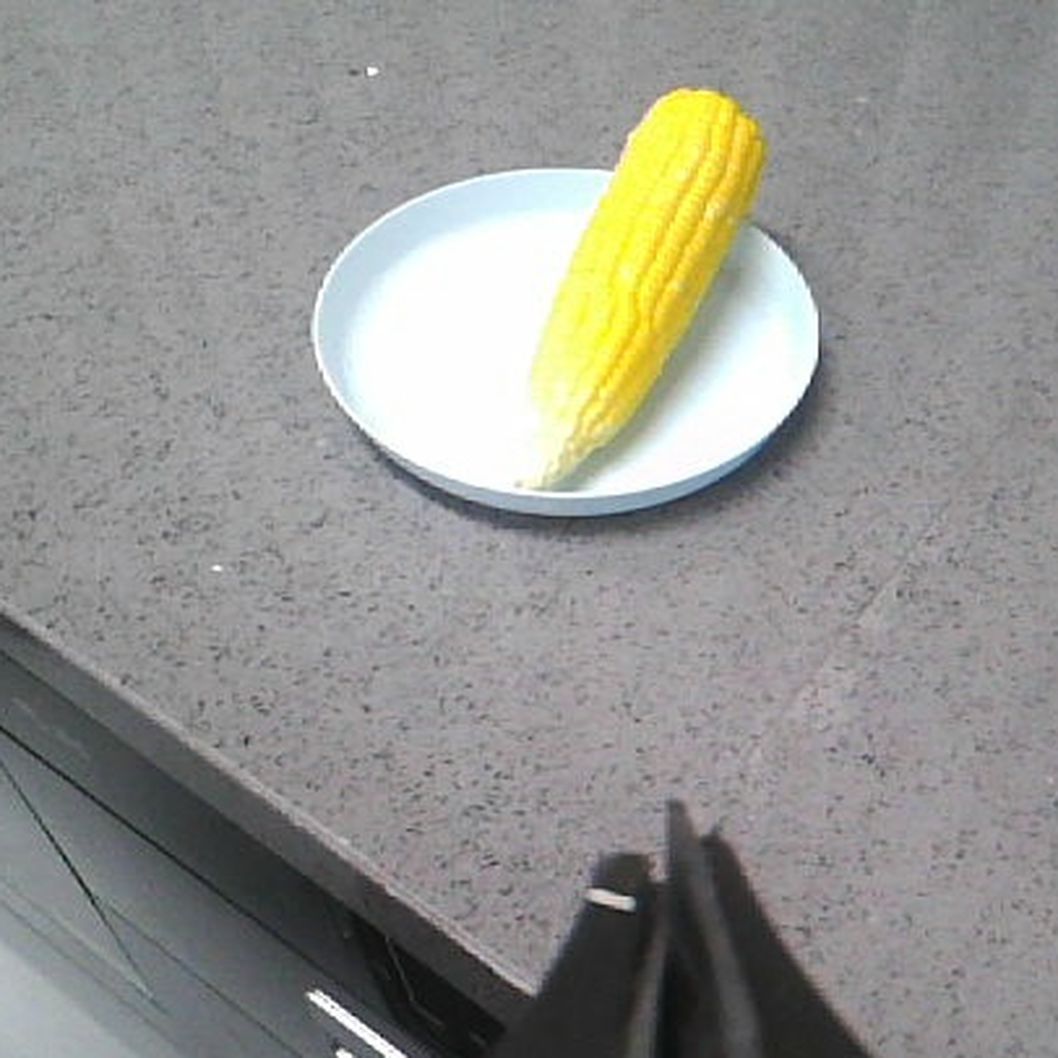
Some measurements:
What's the minimum gripper opening that fits around the corn (centimeters)? Roughly is fine. It's about 5 cm across.
depth of the corn
[centimeters] Roughly is fine. About 45 cm from the camera.
